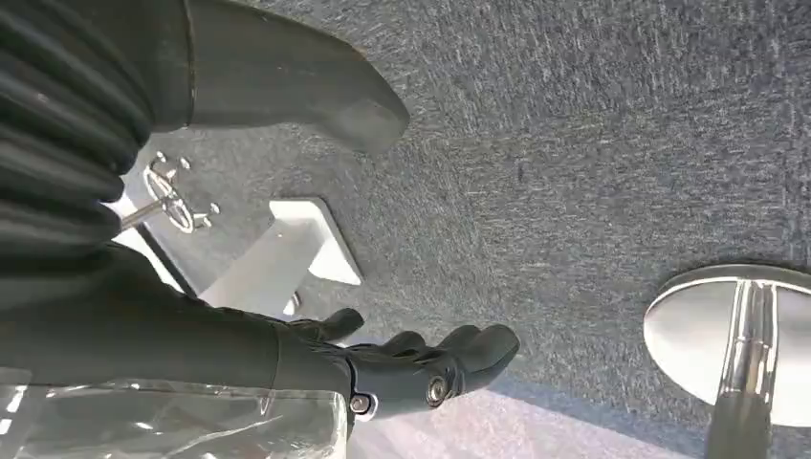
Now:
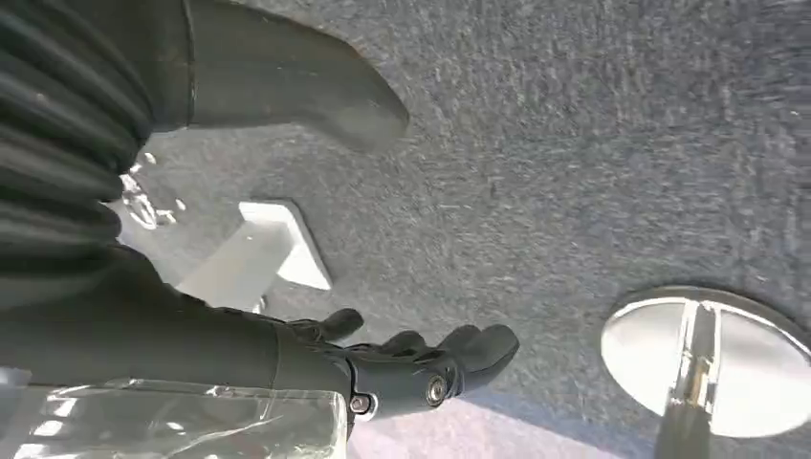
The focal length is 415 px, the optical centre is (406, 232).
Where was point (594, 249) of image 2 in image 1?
[631, 228]
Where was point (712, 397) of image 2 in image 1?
[771, 386]
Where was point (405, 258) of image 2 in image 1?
[435, 249]
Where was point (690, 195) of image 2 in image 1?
[737, 164]
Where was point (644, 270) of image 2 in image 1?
[687, 248]
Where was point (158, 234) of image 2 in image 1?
[195, 238]
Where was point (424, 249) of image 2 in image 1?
[452, 238]
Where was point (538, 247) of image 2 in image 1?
[571, 230]
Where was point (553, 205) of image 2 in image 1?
[585, 184]
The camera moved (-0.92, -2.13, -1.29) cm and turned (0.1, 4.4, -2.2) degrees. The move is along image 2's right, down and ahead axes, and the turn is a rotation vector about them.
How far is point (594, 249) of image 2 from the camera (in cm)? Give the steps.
In image 1: (631, 228)
Lens distortion: small
With the camera's turn undone = (631, 228) rotated by (-0.1, -4.4, 2.2) degrees = (591, 237)
Parallax in y = 237 - 249 = -12 px
Pixels from centre = 237 - 232 = 5 px
Depth = (focal length × move down - pixels from centre × move ahead) / parallax = (415 × (-2.13) - 5 × (-1.29)) / (-12) = (-883.95 - (-6.45)) / (-12) = -877.5 / (-12) = 73.1 cm
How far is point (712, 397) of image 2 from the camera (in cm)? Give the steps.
In image 1: (771, 386)
Lens distortion: small
With the camera's turn undone = (771, 386) rotated by (-0.1, -4.4, 2.2) degrees = (713, 390)
Parallax in y = 390 - 397 = -7 px, too small to triangulate
Depth ≈ 66.2 cm
